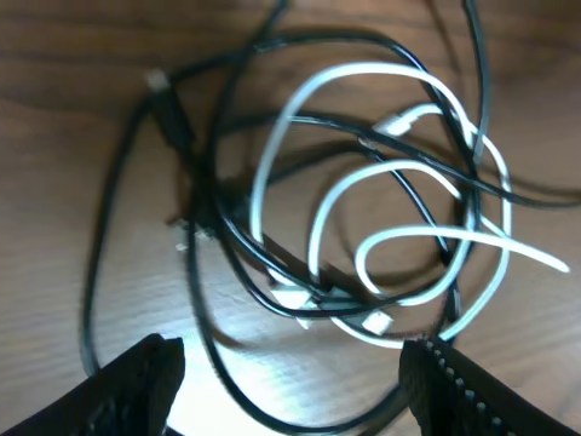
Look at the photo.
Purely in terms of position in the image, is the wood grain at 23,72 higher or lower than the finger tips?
higher

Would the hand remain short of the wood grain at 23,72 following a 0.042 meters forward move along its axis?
yes

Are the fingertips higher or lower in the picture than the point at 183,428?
higher

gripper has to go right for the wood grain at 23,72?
no

